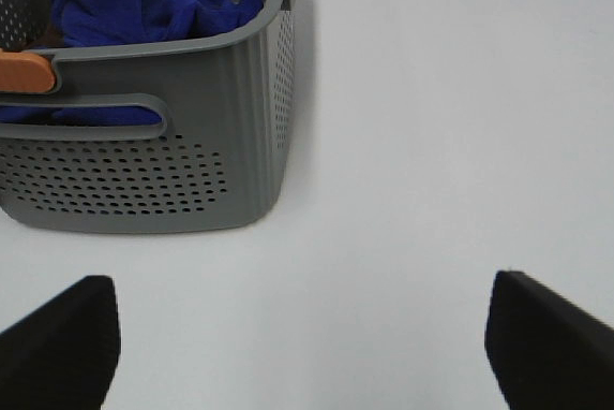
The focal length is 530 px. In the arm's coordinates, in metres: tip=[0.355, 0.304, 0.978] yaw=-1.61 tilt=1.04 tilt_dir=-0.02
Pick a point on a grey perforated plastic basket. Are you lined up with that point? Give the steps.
Grey perforated plastic basket: pixel (133, 174)
Where the gripper would land, going straight down: below the image
Gap right in the image ≈ -0.116 m
Gap up in the image ≈ 0.176 m
Image right, in the arm's axes = (cos(yaw), sin(yaw)) = (cos(-1.61), sin(-1.61)) = (-0.039, -0.999)
Image up, in the arm's axes = (-sin(yaw), cos(yaw)) = (0.999, -0.039)
Move = gap right × image right + gap up × image up = -0.116 × (-0.039, -0.999) + 0.176 × (0.999, -0.039) = (0.180, 0.109) m
Target = tip + move = (0.355, 0.304) + (0.180, 0.109) = (0.535, 0.413) m
Length of the move = √(0.180² + 0.109²) = 0.210 m
Lined up (within 0.02 m)? 0.210 ≥ 0.02, so no
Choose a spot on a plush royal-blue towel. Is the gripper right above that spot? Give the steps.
Plush royal-blue towel: pixel (144, 2)
Where the gripper would land, going straight down: below the image
Gap right in the image ≈ -0.131 m
Gap up in the image ≈ 0.335 m
Image right, in the arm's axes = (cos(yaw), sin(yaw)) = (cos(-1.61), sin(-1.61)) = (-0.039, -0.999)
Image up, in the arm's axes = (-sin(yaw), cos(yaw)) = (0.999, -0.039)
Move = gap right × image right + gap up × image up = -0.131 × (-0.039, -0.999) + 0.335 × (0.999, -0.039) = (0.340, 0.118) m
Target = tip + move = (0.355, 0.304) + (0.340, 0.118) = (0.695, 0.422) m
Length of the move = √(0.340² + 0.118²) = 0.360 m
Lined up (within 0.02 m)? 0.360 ≥ 0.02, so no
